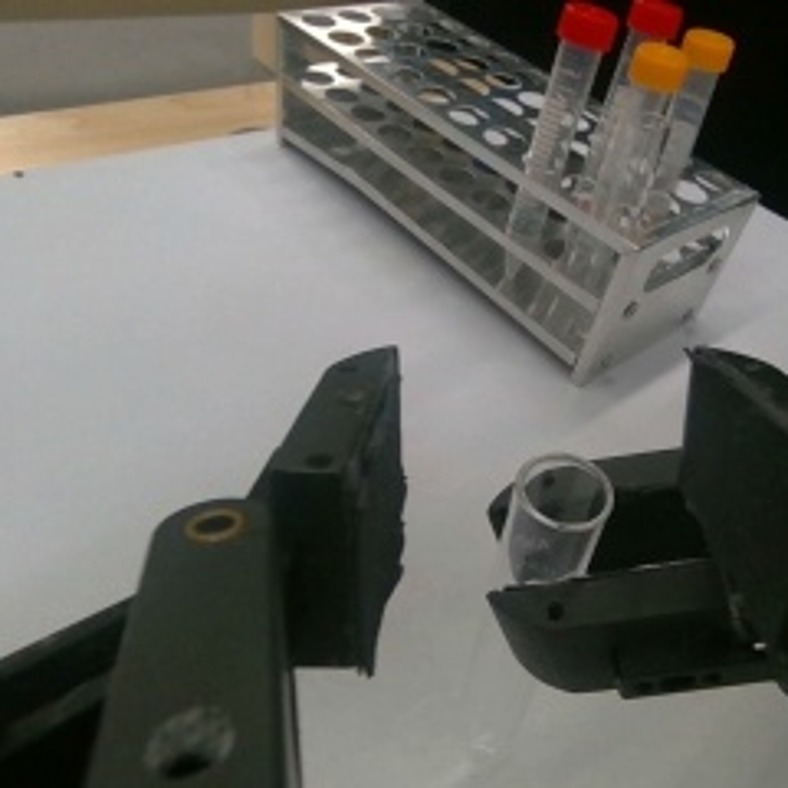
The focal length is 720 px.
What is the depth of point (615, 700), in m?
0.216
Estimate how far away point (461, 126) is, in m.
0.318
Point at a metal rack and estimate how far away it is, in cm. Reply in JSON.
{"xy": [408, 96], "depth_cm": 33.0}
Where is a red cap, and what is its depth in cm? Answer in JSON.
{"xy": [582, 34], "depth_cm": 26.2}
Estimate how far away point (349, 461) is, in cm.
7.8
